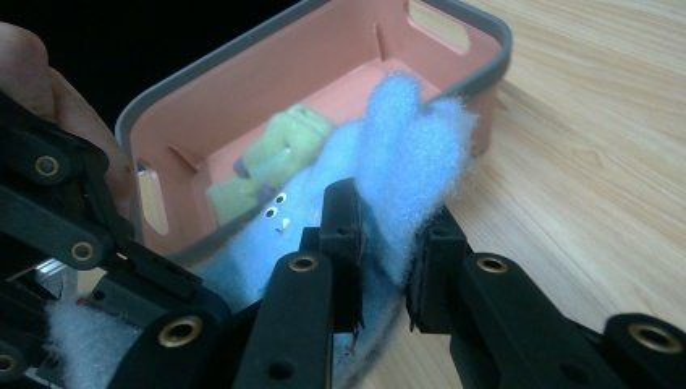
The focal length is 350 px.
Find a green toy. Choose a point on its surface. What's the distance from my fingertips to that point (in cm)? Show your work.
Where the fingertips would meet: at (369, 221), depth: about 11.2 cm
Green toy: at (283, 149), depth: about 31.4 cm
Ahead = object depth - fingertip depth = 31.4 - 11.2 = 20.2 cm
Right of the fingertips: about -6.0 cm
Down from the fingertips: about -4.9 cm
Distance = sqrt(ahead^2 + right^2 + down^2) = sqrt(20.2^2 + (-6.0)^2 + (-4.9)^2) = 21.6 cm
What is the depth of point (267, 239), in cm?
11.2
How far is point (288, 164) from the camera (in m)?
0.30
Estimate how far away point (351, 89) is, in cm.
35.7
